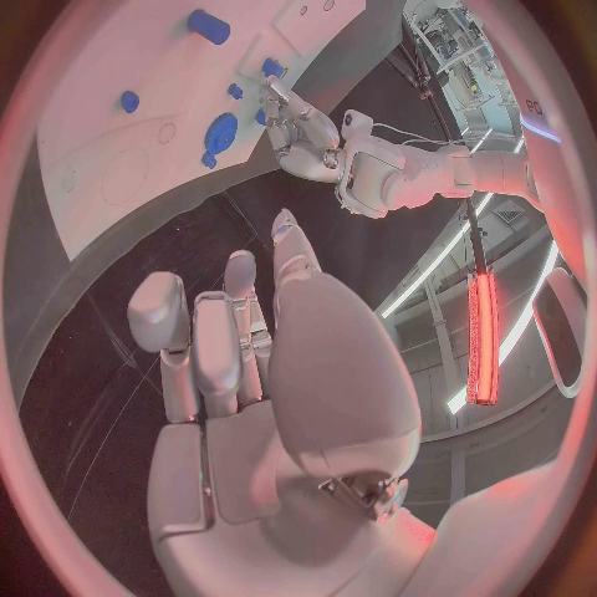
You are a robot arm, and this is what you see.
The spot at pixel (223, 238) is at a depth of 745 millimeters.
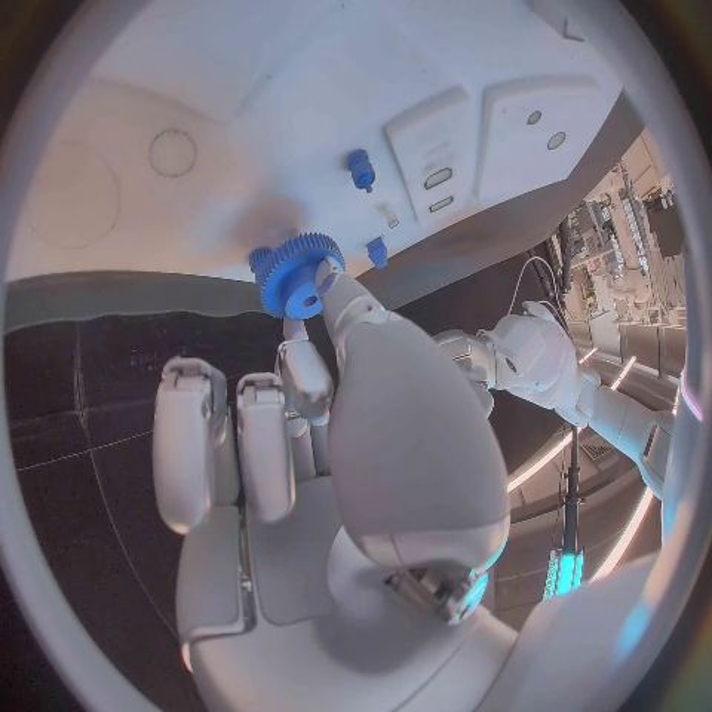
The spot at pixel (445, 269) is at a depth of 414 millimeters.
